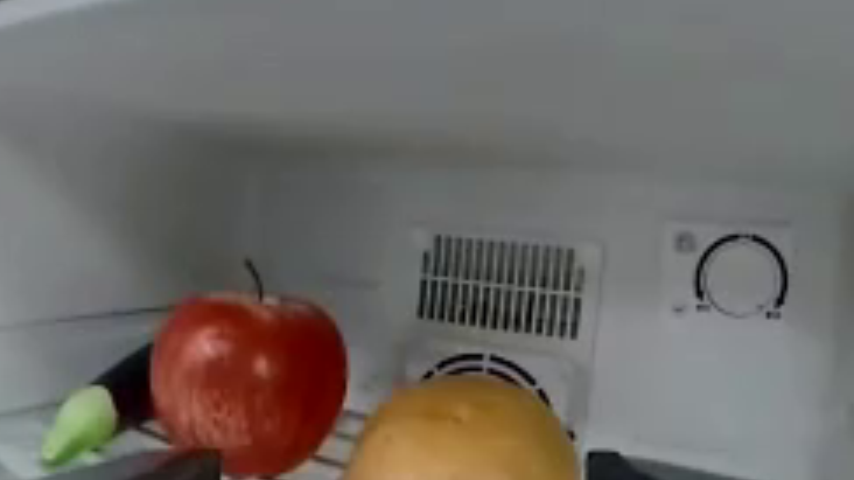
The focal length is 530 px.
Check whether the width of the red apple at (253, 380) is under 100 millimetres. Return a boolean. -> True
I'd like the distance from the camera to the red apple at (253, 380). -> Around 17.6 centimetres.
